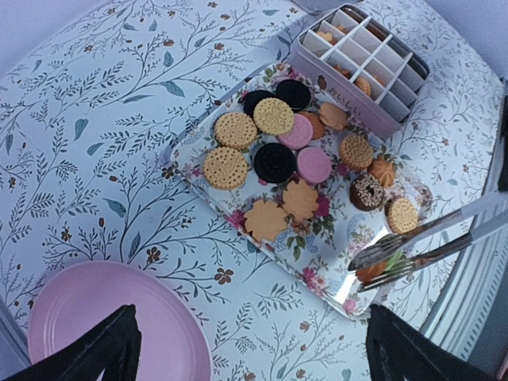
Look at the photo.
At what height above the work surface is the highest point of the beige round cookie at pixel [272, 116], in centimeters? around 2.5 cm
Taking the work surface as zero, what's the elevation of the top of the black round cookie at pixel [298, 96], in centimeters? around 1.5 cm
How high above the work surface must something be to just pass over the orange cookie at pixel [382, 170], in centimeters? around 1.6 cm
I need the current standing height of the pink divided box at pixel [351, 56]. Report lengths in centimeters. around 5.7 cm
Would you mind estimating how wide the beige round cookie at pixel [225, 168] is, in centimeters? around 4.7 cm
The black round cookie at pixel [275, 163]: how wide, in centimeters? around 4.7 cm
